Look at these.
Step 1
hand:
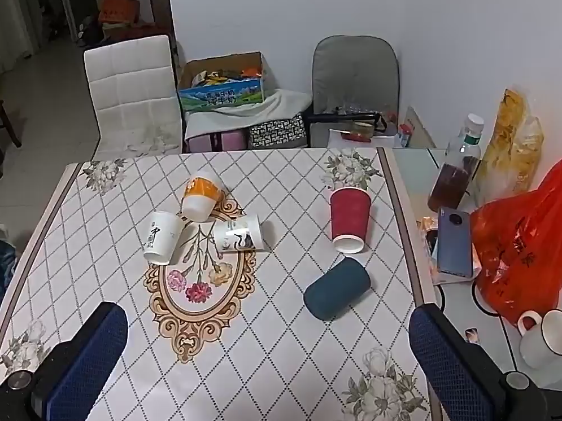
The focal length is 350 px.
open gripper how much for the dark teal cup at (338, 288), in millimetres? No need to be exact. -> 74 millimeters
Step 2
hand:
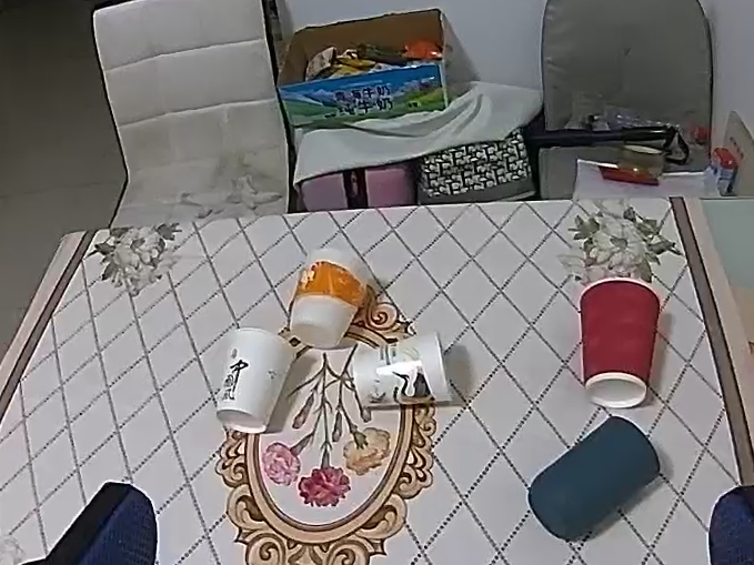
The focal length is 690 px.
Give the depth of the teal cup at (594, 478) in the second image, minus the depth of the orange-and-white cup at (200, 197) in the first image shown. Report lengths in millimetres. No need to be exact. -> -152 millimeters
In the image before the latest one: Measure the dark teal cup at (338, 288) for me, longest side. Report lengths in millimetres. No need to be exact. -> 118 millimeters
